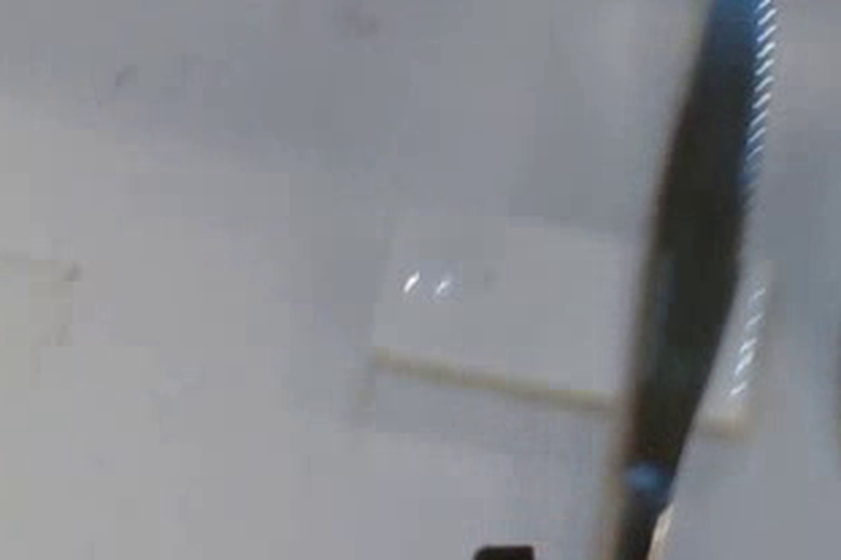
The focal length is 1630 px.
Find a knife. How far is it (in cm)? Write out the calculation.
Position in the image: (707, 171)
Opposite edges: (637, 308), (725, 324)
Size in pixels = √((725 - 637)² + (324 - 308)²) = 89 px
Real size ≈ 1.6 cm
Depth = focal length × real size / size in pixels = 1630 × 1.6 / 89 = 29.3 cm
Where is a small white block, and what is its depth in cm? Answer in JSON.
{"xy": [498, 317], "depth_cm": 30.1}
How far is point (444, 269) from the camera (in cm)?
30.4
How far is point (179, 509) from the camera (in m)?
0.320
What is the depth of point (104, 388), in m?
0.327
